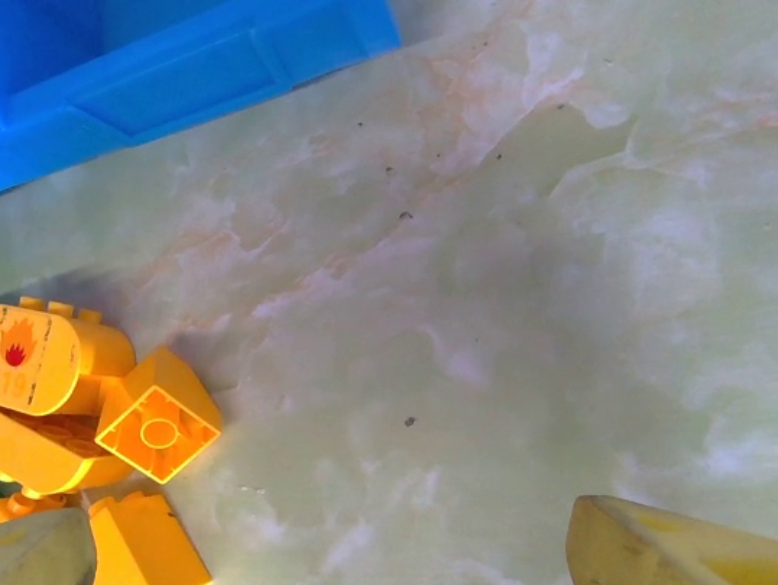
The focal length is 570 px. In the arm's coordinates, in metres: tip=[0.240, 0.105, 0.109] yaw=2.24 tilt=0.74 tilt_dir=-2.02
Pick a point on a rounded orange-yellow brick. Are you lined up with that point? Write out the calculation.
Rounded orange-yellow brick: pixel (26, 364)
Spot straight below the gripper: (443, 480)
Offset right in the image ~ -0.148 m
Offset up in the image ~ 0.044 m
Image right, in the arm's axes = (cos(yaw), sin(yaw)) = (cos(2.24), sin(2.24)) = (-0.620, 0.784)
Image up, in the arm's axes = (-sin(yaw), cos(yaw)) = (-0.784, -0.620)
Move = offset right * image right + offset up * image up = -0.148 * (-0.620, 0.784) + 0.044 * (-0.784, -0.620) = (0.057, -0.143) m
Target = tip + move = (0.240, 0.105) + (0.057, -0.143) = (0.297, -0.038) m
Distance to move = sqrt(0.057**2 + (-0.143)**2) = 0.154 m
Lined up (within 0.02 m)? 0.154 >= 0.02, so no
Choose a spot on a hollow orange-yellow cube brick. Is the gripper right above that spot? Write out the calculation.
Hollow orange-yellow cube brick: pixel (159, 432)
Spot straight below the gripper: (443, 480)
Offset right in the image ~ -0.095 m
Offset up in the image ~ 0.018 m
Image right, in the arm's axes = (cos(yaw), sin(yaw)) = (cos(2.24), sin(2.24)) = (-0.620, 0.784)
Image up, in the arm's axes = (-sin(yaw), cos(yaw)) = (-0.784, -0.620)
Move = offset right * image right + offset up * image up = -0.095 * (-0.620, 0.784) + 0.018 * (-0.784, -0.620) = (0.045, -0.086) m
Target = tip + move = (0.240, 0.105) + (0.045, -0.086) = (0.285, 0.019) m
Distance to move = sqrt(0.045**2 + (-0.086)**2) = 0.097 m
Lined up (within 0.02 m)? 0.097 >= 0.02, so no
